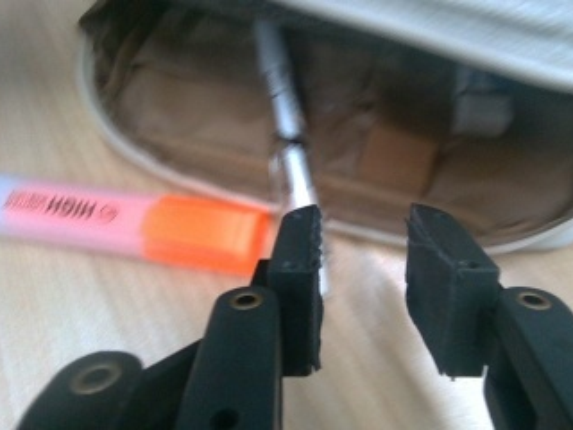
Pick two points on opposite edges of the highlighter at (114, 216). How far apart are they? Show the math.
Physical span ≈ 2.2 cm
Edge pixels: (109, 250), (118, 192)
Apparent span = √((118 − 109)² + (250 − 192)²) = 59 px
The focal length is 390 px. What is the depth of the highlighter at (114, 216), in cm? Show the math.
Distance = focal length × physical span / apparent span = 390 × 2.2 / 59 = 14.5 cm
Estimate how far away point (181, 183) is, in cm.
16.1
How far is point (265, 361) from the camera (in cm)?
5.6
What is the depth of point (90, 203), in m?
0.14
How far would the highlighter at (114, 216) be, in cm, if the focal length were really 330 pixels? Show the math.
Distance = focal length × physical span / apparent span = 330 × 2.2 / 59 = 12.3 cm
